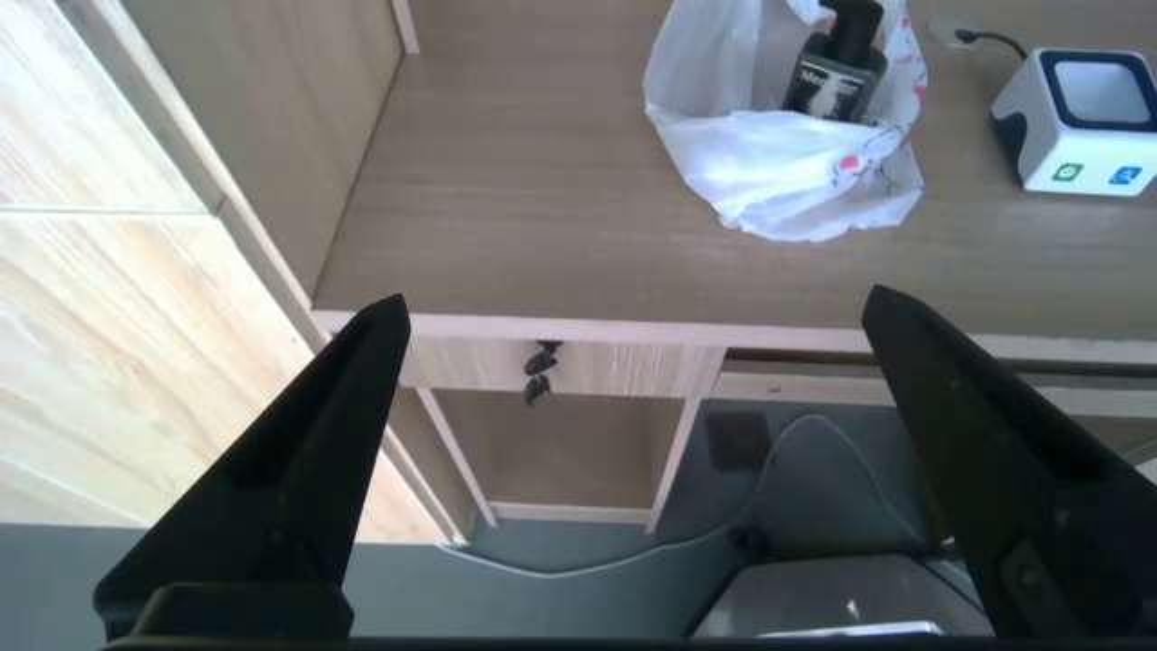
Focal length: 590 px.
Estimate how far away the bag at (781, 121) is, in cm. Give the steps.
True span ≈ 20.9 cm
Opposite edges: (651, 121), (915, 121)
Apparent span = 915 - 651 = 264 px
Depth = focal length · true span / apparent span = 590 · 20.9 / 264 = 46.7 cm
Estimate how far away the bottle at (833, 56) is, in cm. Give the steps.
True span ≈ 6.1 cm
Opposite edges: (805, 45), (881, 76)
Apparent span = √((881 - 805)² + (76 - 45)²) = 82 px
Depth = focal length · true span / apparent span = 590 · 6.1 / 82 = 43.9 cm
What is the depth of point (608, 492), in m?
0.998
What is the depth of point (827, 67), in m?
0.454
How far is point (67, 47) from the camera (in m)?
0.250
